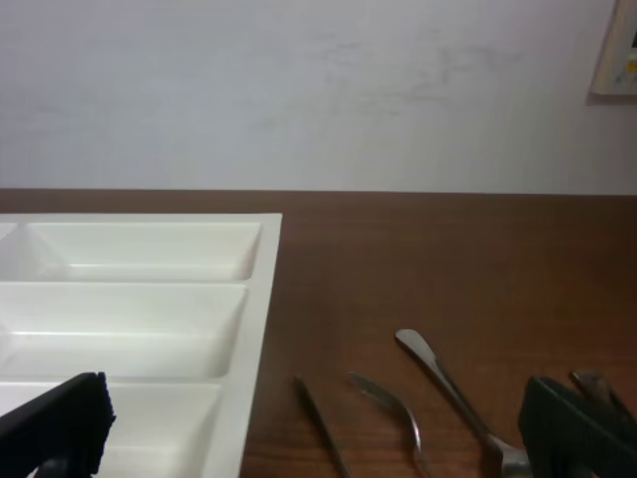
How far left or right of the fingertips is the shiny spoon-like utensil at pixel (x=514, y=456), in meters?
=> right: 0.123
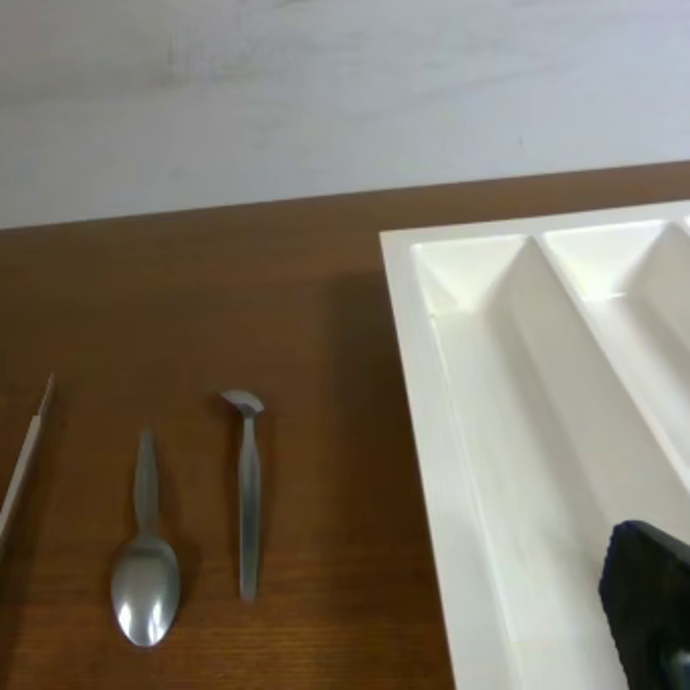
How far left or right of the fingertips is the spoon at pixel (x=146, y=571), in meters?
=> left: 0.062
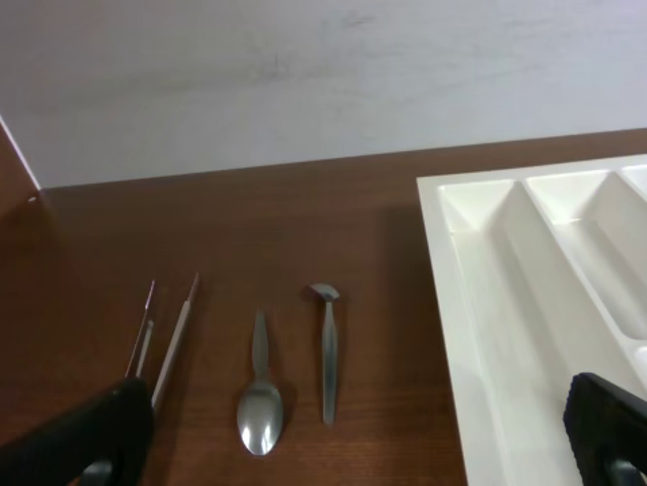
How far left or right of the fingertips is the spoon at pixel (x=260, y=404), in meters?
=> left: 0.062
